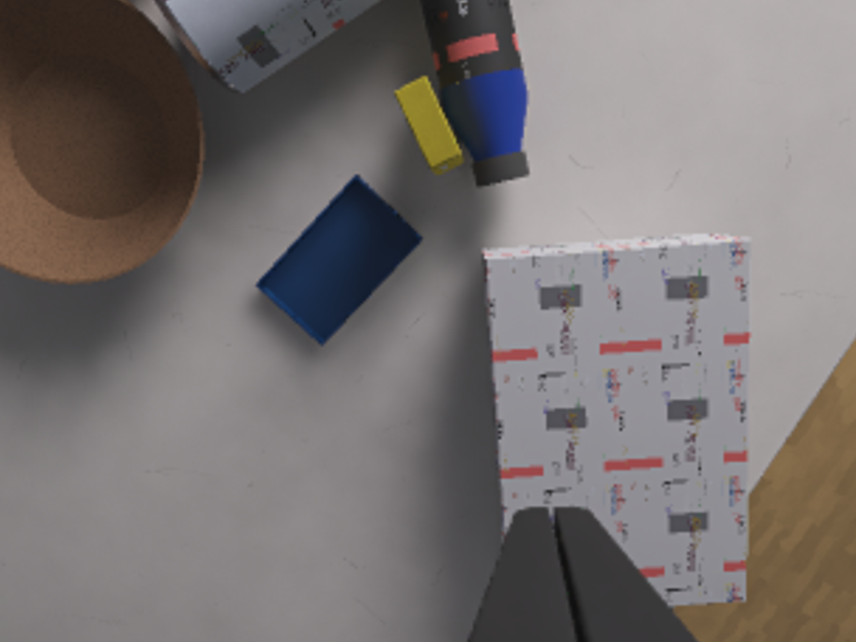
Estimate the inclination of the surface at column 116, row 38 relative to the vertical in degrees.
41°
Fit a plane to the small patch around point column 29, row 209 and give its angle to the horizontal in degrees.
47°
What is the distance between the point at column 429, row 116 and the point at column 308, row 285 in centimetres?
14.3 cm
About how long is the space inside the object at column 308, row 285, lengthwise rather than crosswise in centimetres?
8.3 cm
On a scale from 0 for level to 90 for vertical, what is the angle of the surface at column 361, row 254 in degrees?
0°
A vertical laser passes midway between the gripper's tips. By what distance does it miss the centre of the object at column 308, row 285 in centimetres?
8.9 cm
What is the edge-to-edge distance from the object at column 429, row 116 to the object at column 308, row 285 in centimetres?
3.1 cm
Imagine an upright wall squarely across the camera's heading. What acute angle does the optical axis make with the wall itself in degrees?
10°
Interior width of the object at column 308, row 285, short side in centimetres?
4.9 cm
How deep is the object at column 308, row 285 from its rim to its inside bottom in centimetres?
0.8 cm
